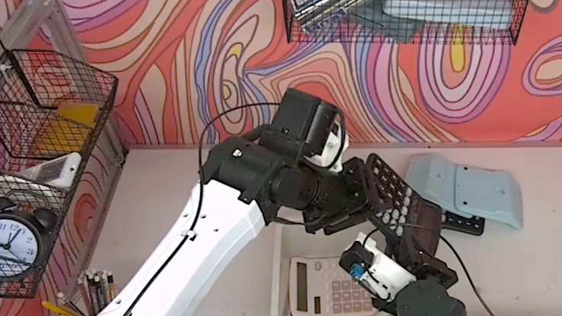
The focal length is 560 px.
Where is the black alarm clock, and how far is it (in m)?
(7, 243), 0.687 m
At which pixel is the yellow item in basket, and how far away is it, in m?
(67, 132), 0.796 m
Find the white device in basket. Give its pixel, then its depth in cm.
(61, 171), 74.1 cm
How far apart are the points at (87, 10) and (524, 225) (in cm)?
91.2
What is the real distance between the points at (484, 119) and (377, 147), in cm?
24.4
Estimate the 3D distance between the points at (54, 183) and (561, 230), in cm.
87.7
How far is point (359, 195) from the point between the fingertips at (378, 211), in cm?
10.8
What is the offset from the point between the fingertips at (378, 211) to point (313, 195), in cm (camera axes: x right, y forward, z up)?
-7.8, -13.7, 2.1
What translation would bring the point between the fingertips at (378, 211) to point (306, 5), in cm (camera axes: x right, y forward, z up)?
-10.6, 6.5, 30.6
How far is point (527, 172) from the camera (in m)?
1.192
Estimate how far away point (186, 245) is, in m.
0.486
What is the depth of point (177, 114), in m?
1.195
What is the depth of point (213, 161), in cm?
53.2
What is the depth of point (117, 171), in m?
1.235
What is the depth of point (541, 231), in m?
1.083
